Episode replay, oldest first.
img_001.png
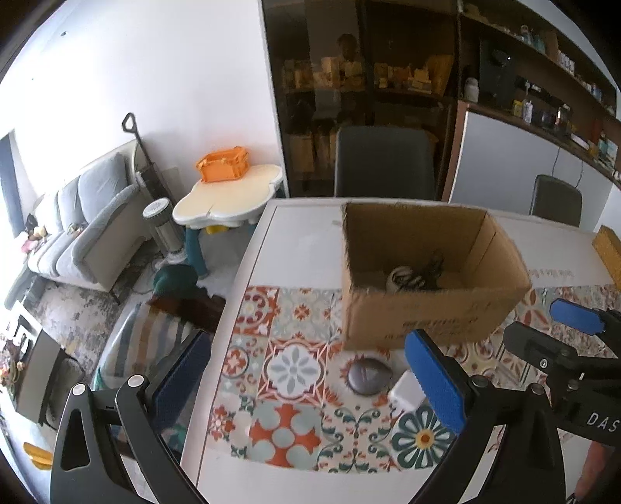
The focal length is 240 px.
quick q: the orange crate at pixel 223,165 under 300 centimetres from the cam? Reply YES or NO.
YES

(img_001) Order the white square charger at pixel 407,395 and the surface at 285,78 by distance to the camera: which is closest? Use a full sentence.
Of the white square charger at pixel 407,395 and the surface at 285,78, the shallower in depth is the white square charger at pixel 407,395.

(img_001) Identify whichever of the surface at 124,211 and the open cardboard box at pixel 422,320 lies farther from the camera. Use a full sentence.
Of the surface at 124,211 and the open cardboard box at pixel 422,320, the one farther from the camera is the surface at 124,211.

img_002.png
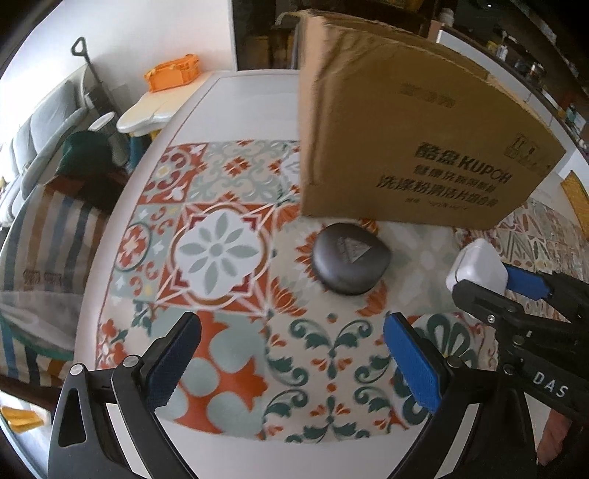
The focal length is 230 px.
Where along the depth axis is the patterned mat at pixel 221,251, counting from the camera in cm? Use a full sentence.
The camera sees the patterned mat at pixel 221,251 at a depth of 17.3 centimetres.

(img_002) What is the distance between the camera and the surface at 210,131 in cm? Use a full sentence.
From where the picture was taken, the surface at 210,131 is about 25.2 centimetres away.

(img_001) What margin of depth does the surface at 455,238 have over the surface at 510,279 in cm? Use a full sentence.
How much farther the surface at 455,238 is than the surface at 510,279 from the camera: 9.5 centimetres.

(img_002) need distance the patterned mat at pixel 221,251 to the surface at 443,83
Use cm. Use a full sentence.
The distance separating the patterned mat at pixel 221,251 and the surface at 443,83 is roughly 18.6 centimetres.

